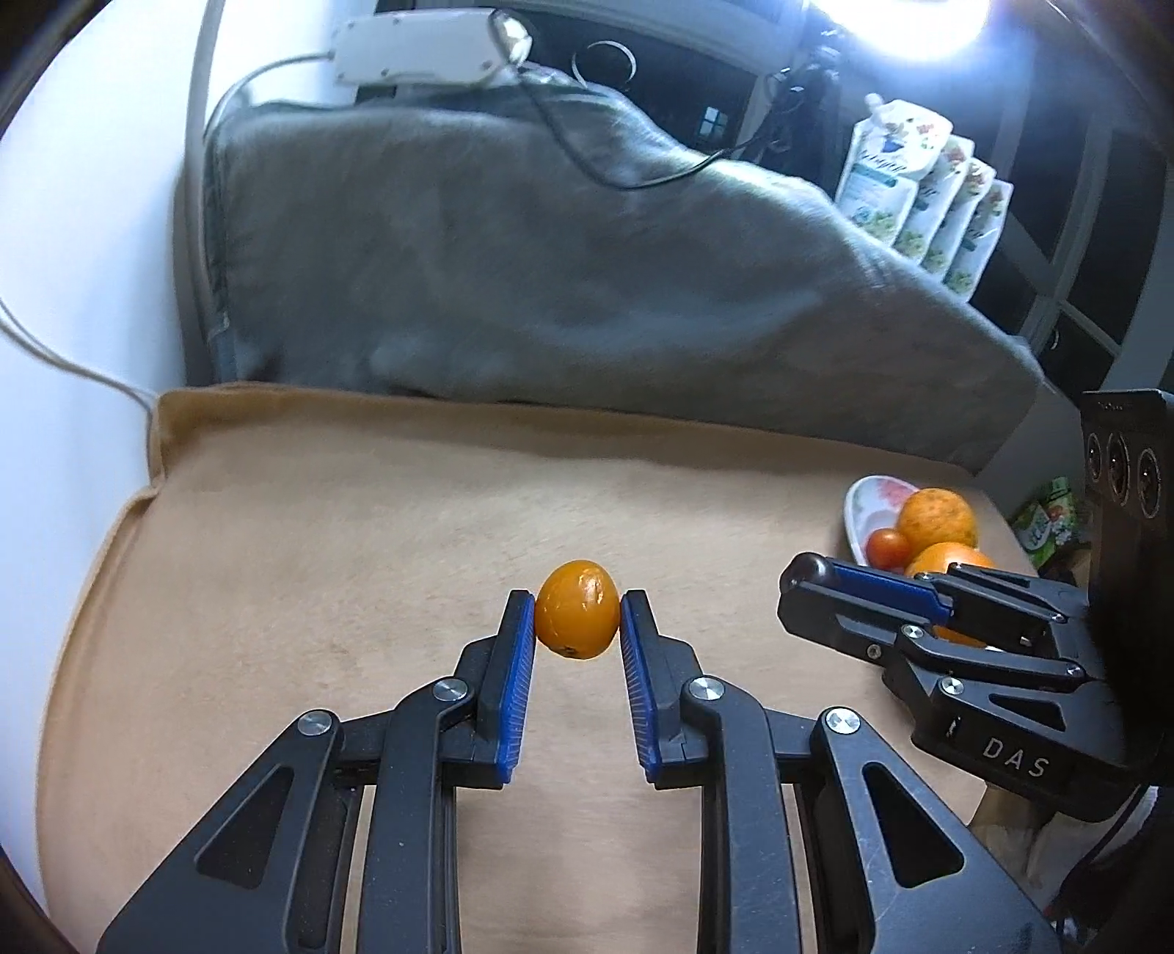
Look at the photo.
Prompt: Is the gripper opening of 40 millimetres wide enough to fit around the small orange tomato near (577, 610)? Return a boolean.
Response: true

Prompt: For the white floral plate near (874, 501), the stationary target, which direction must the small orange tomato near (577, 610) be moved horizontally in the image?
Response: right

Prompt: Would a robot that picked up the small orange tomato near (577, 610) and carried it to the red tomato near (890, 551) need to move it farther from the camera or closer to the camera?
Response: farther

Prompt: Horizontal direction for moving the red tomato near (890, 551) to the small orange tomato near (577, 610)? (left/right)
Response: left

